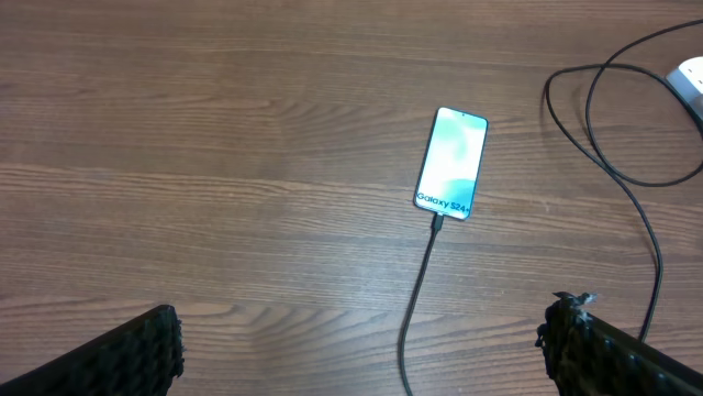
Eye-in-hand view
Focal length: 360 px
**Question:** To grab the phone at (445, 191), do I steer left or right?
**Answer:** In the photo, the phone is found to the right of the gripper.

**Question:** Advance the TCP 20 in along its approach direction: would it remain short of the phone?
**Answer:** No.

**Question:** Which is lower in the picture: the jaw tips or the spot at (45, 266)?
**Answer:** The jaw tips are lower in the picture.

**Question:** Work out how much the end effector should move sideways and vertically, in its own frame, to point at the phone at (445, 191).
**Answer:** The sideways and vertical offset from the gripper's axis to the phone at (445, 191) is 4.9 in right and 5.1 in down.

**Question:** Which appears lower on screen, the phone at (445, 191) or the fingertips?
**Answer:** The fingertips are lower in the picture.

